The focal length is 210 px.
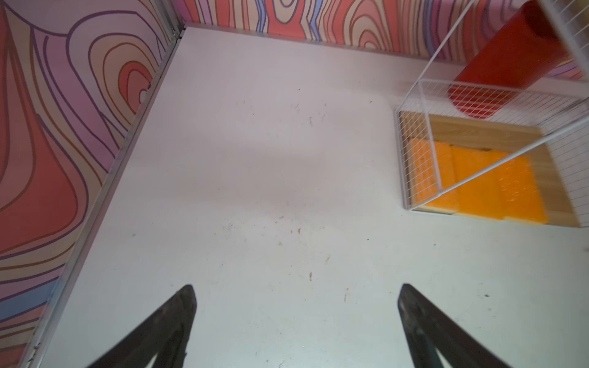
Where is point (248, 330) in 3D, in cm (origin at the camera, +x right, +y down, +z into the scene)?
(-6.4, 18.8, 27.5)

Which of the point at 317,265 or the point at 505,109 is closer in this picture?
the point at 317,265

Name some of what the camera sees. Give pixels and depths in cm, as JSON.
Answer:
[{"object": "red cylinder", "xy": [510, 57], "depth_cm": 33.5}]

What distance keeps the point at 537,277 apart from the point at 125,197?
664 mm

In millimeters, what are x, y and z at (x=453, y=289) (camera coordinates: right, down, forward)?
(236, 154, 310)

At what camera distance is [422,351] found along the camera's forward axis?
8.0 cm

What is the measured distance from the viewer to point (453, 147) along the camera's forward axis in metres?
0.361

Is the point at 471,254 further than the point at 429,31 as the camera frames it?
No

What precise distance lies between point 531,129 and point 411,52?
291 mm

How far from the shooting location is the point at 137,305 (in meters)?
0.279

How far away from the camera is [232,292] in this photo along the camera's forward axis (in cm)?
29.0

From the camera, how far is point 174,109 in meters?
0.396

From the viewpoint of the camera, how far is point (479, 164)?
13.88 inches

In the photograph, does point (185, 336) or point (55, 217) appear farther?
point (55, 217)

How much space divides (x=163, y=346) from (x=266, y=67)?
18.59 inches

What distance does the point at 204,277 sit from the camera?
0.968 ft

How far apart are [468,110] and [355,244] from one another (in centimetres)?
36.2

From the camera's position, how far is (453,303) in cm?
30.4
